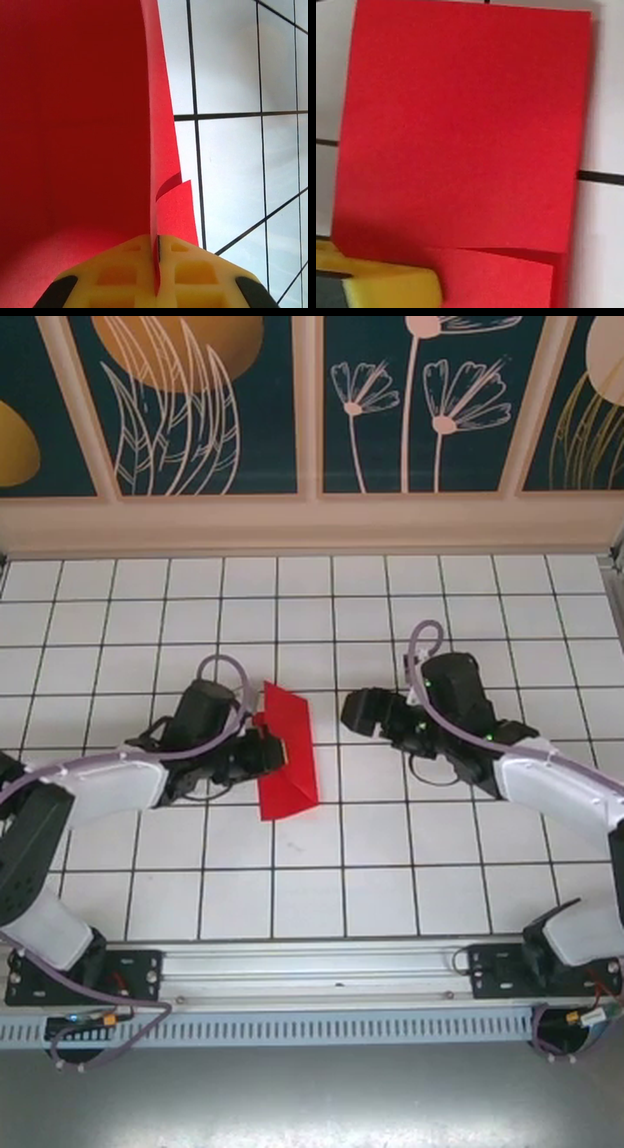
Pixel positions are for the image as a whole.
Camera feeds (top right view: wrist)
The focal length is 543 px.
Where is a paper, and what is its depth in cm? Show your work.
Location: (462, 123)
Opposite edges: (334, 207), (572, 233)
Span in pixels = √((572 - 334)² + (233 - 207)²) = 239 px
Real span ≈ 9.5 cm
Distance = focal length · real span / span in pixels = 543 · 9.5 / 239 = 21.6 cm
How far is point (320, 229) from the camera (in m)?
0.349
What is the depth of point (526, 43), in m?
0.213
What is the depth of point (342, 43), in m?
0.354
